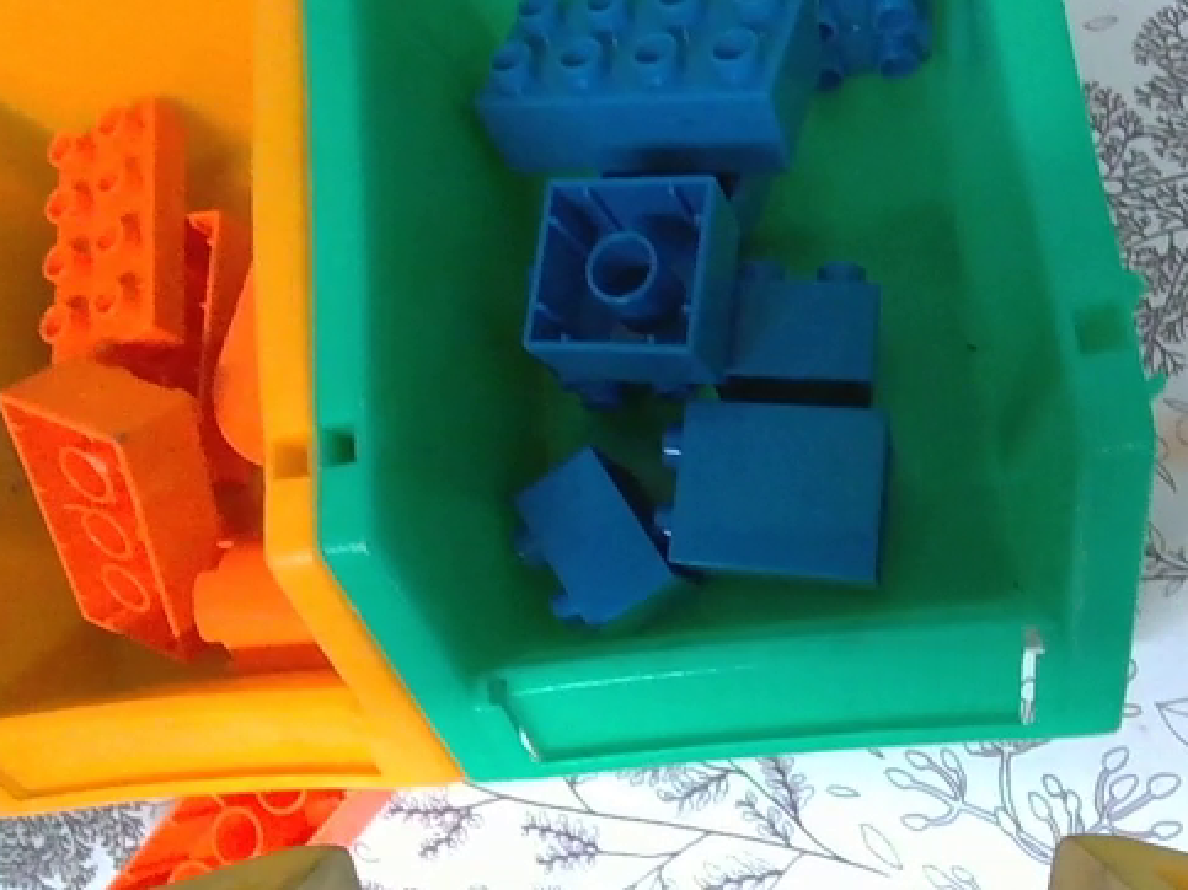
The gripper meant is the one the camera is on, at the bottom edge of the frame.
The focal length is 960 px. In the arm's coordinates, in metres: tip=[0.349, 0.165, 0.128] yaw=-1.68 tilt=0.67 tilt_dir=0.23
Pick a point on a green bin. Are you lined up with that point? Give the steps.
Green bin: at (736, 697)
Spot straight below the gripper: (837, 785)
Gap right in the picture ≈ -0.012 m
Gap up in the picture ≈ 0.018 m
Picture right, in the arm's axes = (cos(yaw), sin(yaw)) = (cos(-1.68), sin(-1.68)) = (-0.109, -0.994)
Picture up, in the arm's axes = (-sin(yaw), cos(yaw)) = (0.994, -0.109)
Move = gap right · picture right + gap up · picture up = -0.012 · (-0.109, -0.994) + 0.018 · (0.994, -0.109) = (0.019, 0.010) m
Target = tip + move = (0.349, 0.165) + (0.019, 0.010) = (0.368, 0.175) m
Distance to move = √(0.019² + 0.010²) = 0.021 m
Lined up (within 0.02 m)? 0.021 ≥ 0.02, so no
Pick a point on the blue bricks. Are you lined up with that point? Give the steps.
Blue bricks: at (625, 276)
Spot straight below the gripper: (837, 785)
Gap right in the picture ≈ -0.028 m
Gap up in the picture ≈ 0.092 m
Picture right, in the arm's axes = (cos(yaw), sin(yaw)) = (cos(-1.68), sin(-1.68)) = (-0.109, -0.994)
Picture up, in the arm's axes = (-sin(yaw), cos(yaw)) = (0.994, -0.109)
Move = gap right · picture right + gap up · picture up = -0.028 · (-0.109, -0.994) + 0.092 · (0.994, -0.109) = (0.095, 0.018) m
Target = tip + move = (0.349, 0.165) + (0.095, 0.018) = (0.444, 0.183) m
Distance to move = √(0.095² + 0.018²) = 0.097 m
Lined up (within 0.02 m)? 0.097 ≥ 0.02, so no
